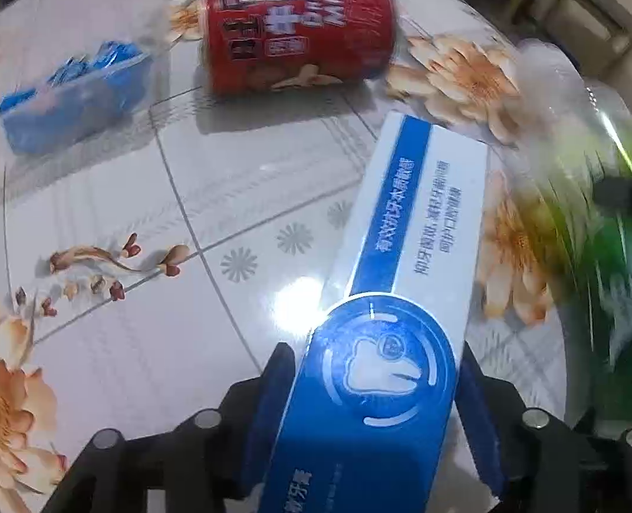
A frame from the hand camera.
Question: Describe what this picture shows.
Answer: Black gripper fingers are around a blue-and-white box with Chinese writing above a flower-patterned table, with a red can, a clear container of blue items and a green object in clear plastic nearby.

Question: Is it the surface at column 546, row 212 or the long blue-and-white toothpaste box at column 425, row 216 that's farther from the camera?
Answer: The surface at column 546, row 212.

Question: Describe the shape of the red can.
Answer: The red can is a cylinder.

Question: Find the depth of the flowered table at column 135, row 329.
Answer: The depth is 13.1 cm.

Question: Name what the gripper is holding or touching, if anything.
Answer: A blue-and-white toothpaste box

Question: Compared with the surface at column 502, row 489, is the red can at column 300, row 34 farther from the camera? Return a boolean.
Answer: true

Question: How much distance separates the camera from the surface at column 431, row 417?
Answer: 9.0 cm.

